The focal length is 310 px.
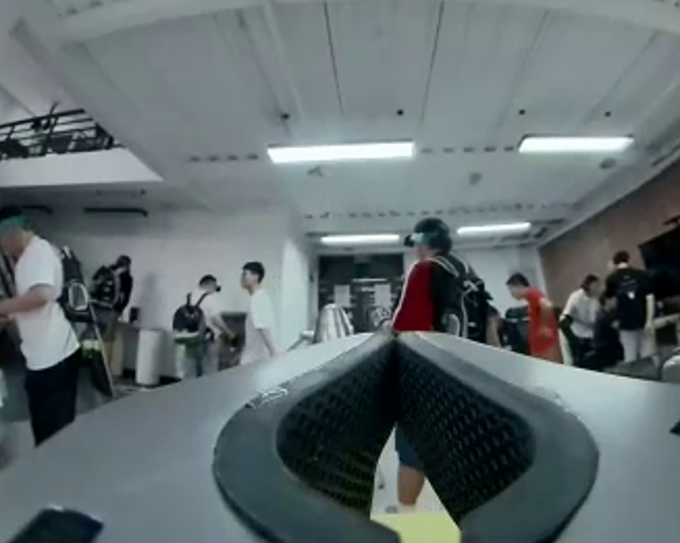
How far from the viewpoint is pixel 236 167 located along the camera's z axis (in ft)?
11.349

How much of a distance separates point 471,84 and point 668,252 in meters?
3.502

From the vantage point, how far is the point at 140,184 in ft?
11.582

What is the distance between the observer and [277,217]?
14.637 feet

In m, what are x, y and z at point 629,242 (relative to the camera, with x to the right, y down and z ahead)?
(4.111, -0.153, 3.451)

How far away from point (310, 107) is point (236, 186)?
6.431 ft

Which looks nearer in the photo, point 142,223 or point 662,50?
point 662,50

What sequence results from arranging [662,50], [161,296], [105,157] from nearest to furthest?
1. [662,50]
2. [105,157]
3. [161,296]

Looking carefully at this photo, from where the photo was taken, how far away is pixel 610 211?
12.180 feet

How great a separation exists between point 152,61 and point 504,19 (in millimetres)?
2598

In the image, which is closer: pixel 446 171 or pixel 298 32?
pixel 298 32

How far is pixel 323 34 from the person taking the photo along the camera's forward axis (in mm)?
1670

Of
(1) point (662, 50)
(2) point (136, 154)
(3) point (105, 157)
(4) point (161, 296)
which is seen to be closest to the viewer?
(1) point (662, 50)

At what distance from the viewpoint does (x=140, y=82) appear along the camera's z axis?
6.955ft

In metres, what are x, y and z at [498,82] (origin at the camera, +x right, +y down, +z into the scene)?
(1.259, -1.470, 1.983)

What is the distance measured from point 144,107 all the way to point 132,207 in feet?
7.818

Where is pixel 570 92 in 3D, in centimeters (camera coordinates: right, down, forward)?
(203.3, -147.6, 198.8)

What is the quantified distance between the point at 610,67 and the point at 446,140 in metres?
1.713

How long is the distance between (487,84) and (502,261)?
3877 mm

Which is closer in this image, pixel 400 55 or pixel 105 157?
pixel 400 55

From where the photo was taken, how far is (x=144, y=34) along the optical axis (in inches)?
64.68

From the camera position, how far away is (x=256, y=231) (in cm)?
441.0

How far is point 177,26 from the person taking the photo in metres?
1.595
